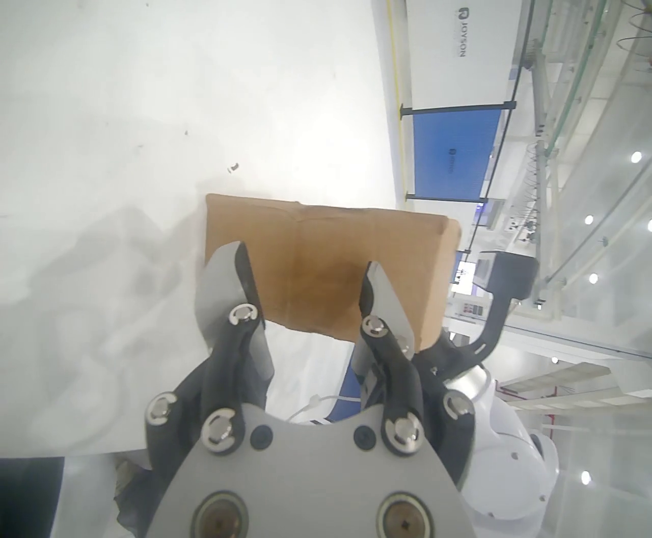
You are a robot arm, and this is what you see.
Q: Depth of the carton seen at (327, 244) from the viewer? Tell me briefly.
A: In this image, the depth of the carton seen at (327, 244) is roughly 5.6 inches.
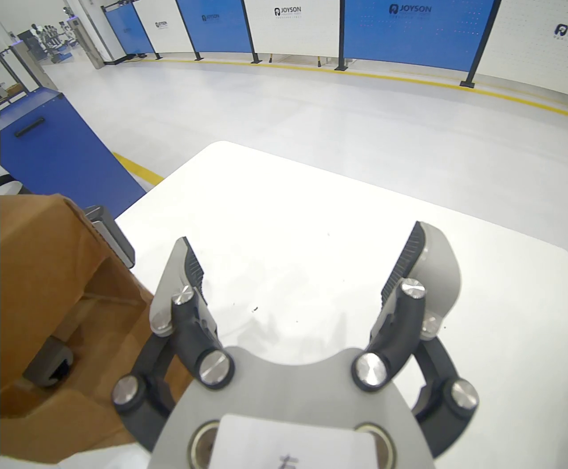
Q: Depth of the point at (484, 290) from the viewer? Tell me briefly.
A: In this image, the depth of the point at (484, 290) is roughly 13.8 inches.
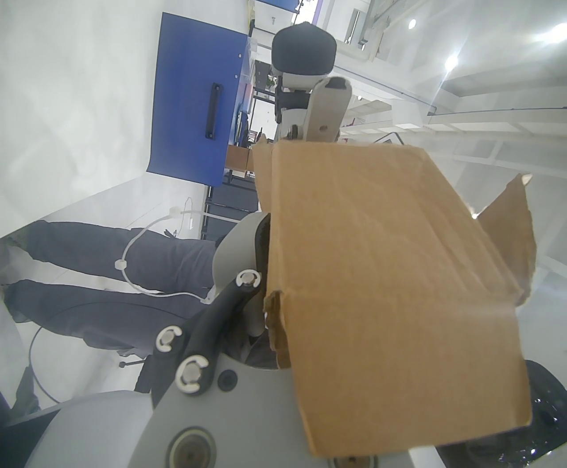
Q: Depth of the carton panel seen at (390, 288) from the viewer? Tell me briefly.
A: In this image, the depth of the carton panel seen at (390, 288) is roughly 2.6 inches.
